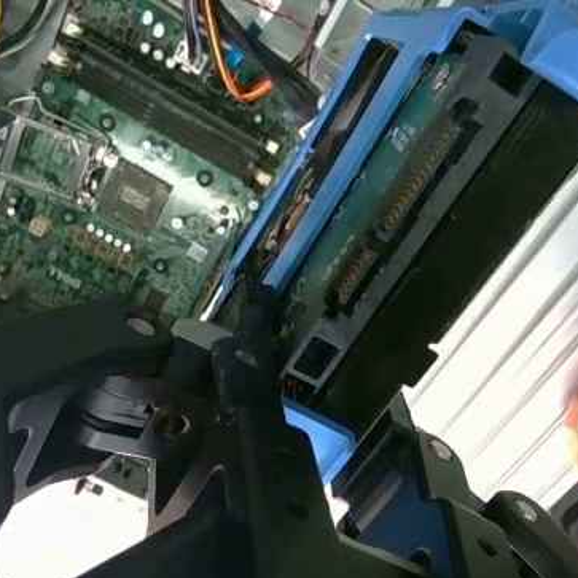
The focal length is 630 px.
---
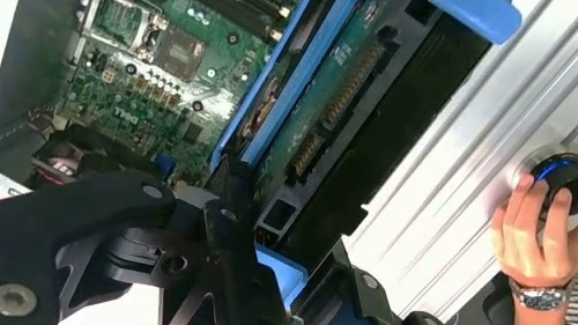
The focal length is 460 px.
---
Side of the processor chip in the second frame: left.
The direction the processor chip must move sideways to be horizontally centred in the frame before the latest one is right.
